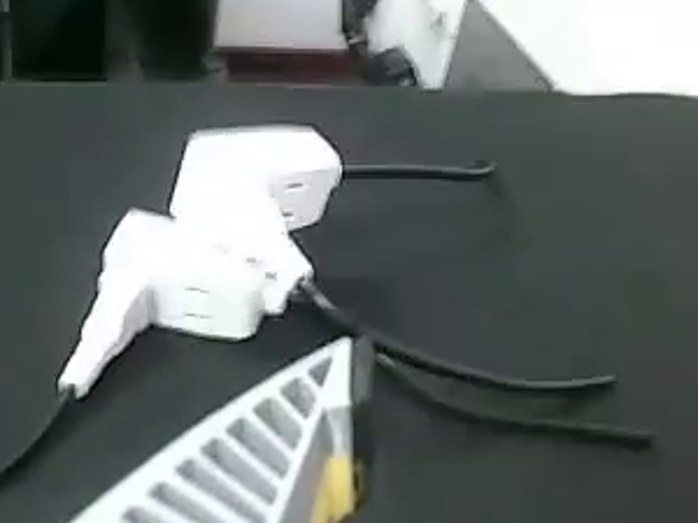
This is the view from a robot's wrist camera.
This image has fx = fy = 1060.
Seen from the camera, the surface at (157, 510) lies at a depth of 102 mm.
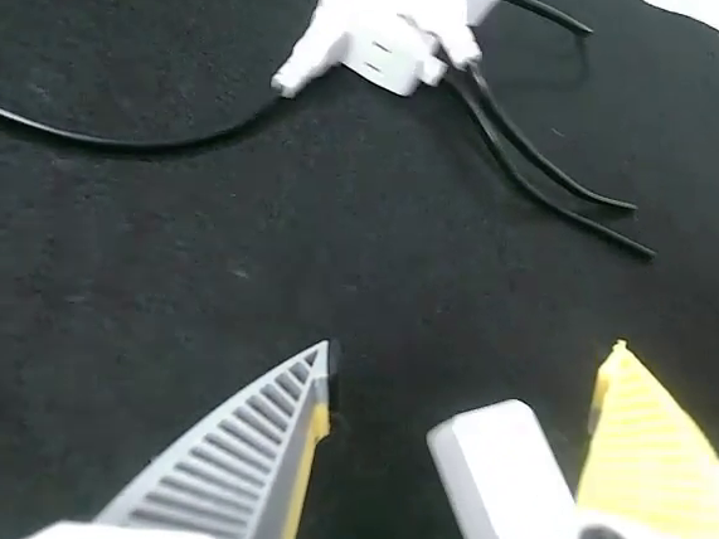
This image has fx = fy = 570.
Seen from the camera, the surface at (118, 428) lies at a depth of 159 mm.
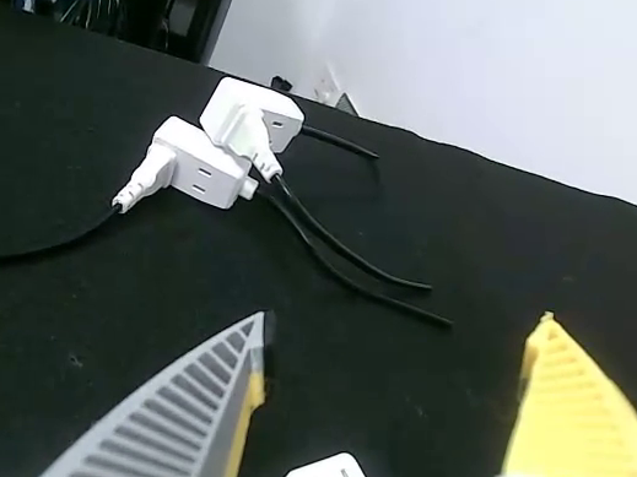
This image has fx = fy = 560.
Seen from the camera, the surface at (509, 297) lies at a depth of 365 mm.
